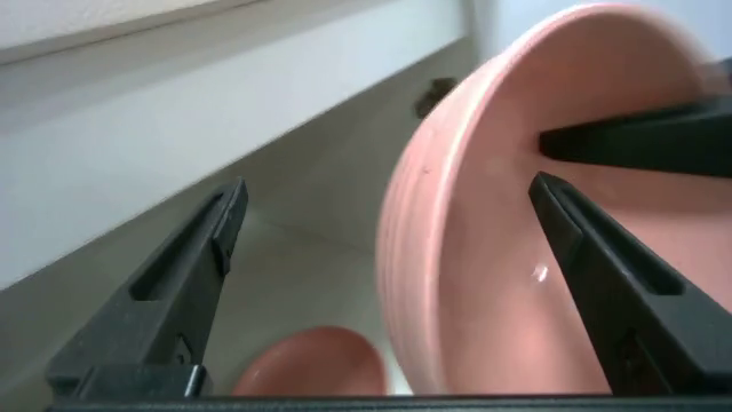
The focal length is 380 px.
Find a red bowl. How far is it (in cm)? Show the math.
Location: (316, 361)
Edge pixels: (254, 361), (382, 361)
Apparent span = 382 − 254 = 128 px
True span ≈ 13.0 cm
Distance = focal length × true span / apparent span = 380 × 13.0 / 128 = 38.6 cm
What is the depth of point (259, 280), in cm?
57.0
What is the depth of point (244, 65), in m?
0.155
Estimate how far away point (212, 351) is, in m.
0.461
